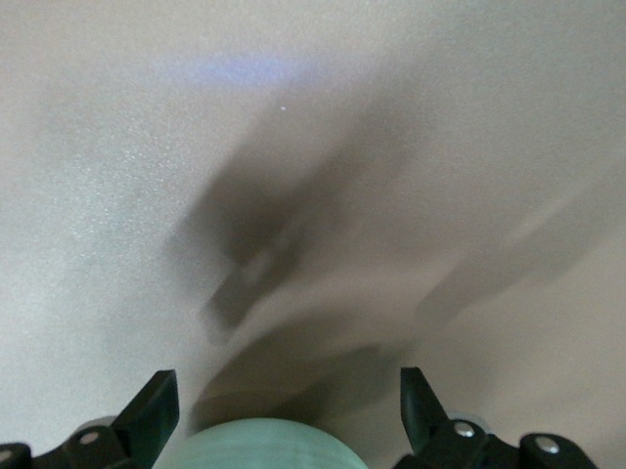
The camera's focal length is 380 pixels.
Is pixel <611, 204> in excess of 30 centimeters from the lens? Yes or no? no
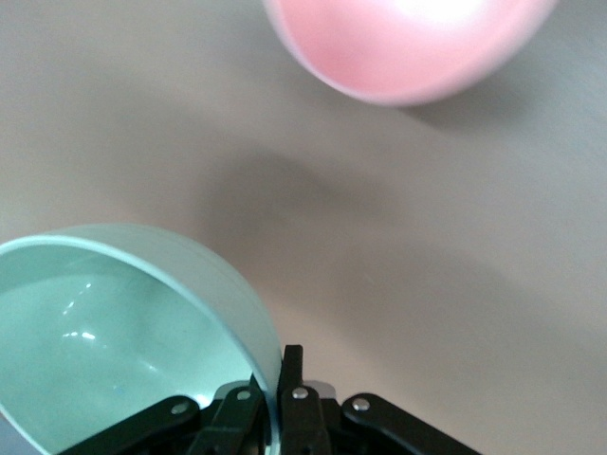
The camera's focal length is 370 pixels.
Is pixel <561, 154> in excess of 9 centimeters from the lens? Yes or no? yes
